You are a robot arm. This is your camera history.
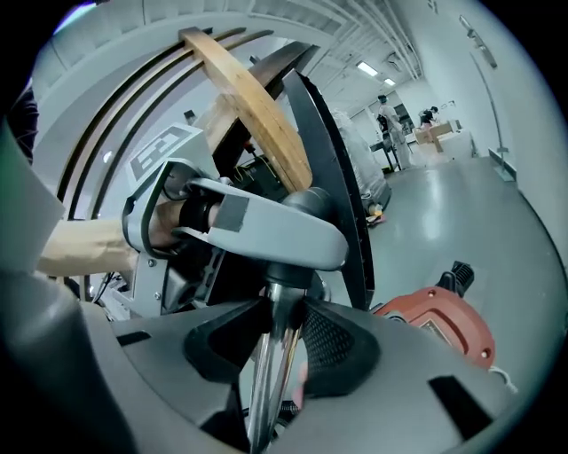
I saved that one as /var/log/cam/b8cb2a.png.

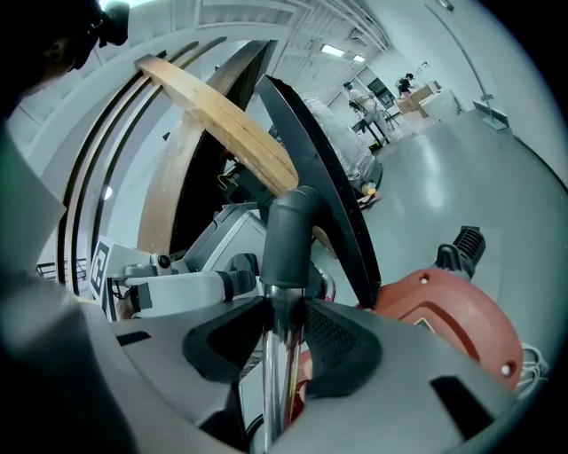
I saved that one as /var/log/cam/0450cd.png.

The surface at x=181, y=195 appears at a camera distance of 56 cm.
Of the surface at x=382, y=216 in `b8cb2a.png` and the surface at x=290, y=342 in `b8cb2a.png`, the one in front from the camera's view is the surface at x=290, y=342 in `b8cb2a.png`.
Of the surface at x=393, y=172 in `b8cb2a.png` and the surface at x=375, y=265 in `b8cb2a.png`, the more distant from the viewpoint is the surface at x=393, y=172 in `b8cb2a.png`.
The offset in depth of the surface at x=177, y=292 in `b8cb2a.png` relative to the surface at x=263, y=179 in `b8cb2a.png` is -104 cm.
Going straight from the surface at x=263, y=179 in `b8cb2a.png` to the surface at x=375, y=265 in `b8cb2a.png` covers 108 cm.
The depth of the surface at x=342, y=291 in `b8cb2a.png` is 70 cm.
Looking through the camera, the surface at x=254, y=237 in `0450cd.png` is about 50 cm away.
